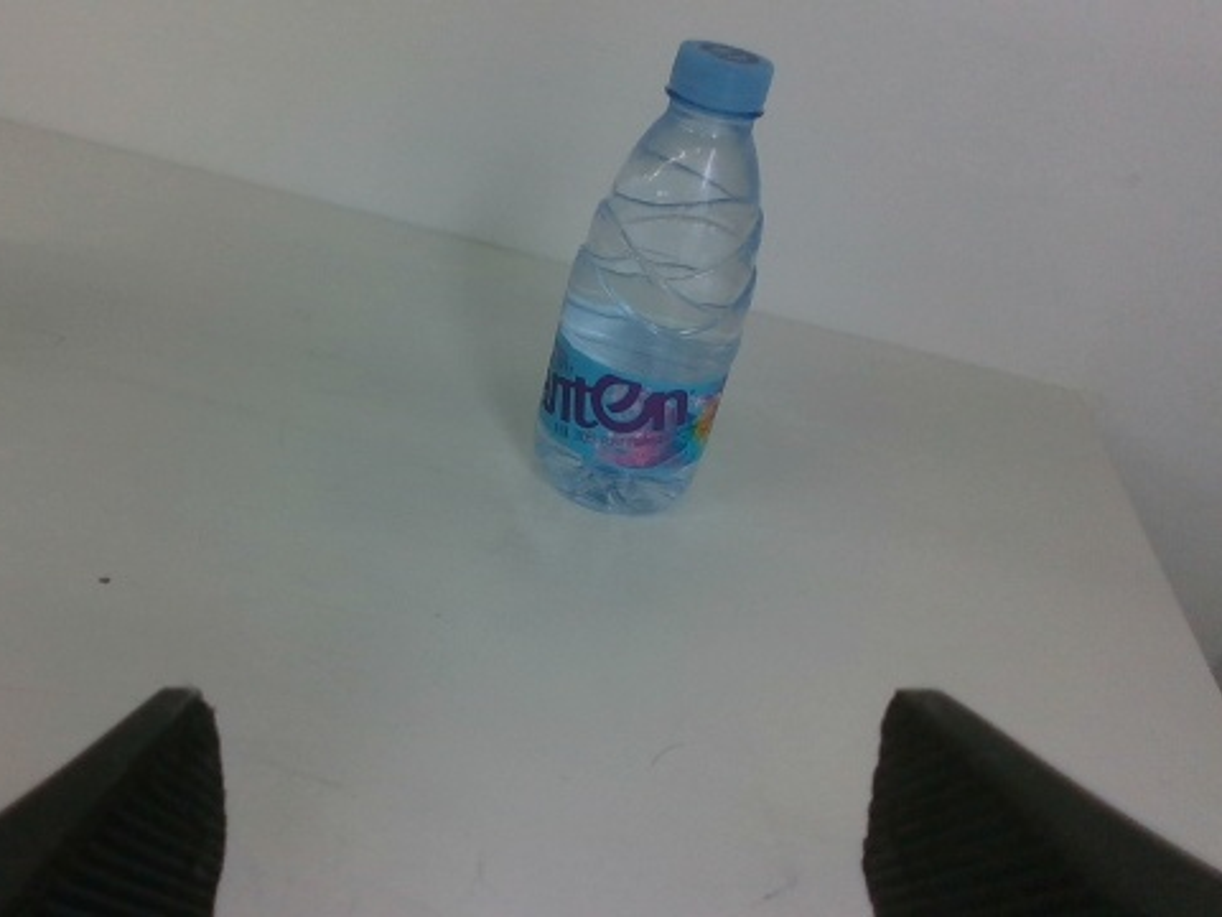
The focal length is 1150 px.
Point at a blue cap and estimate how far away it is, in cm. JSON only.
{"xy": [724, 75], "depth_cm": 35.5}
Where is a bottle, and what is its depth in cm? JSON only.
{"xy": [660, 284], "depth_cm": 38.0}
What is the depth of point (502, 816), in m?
0.303
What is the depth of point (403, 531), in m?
0.401
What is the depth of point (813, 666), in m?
0.380
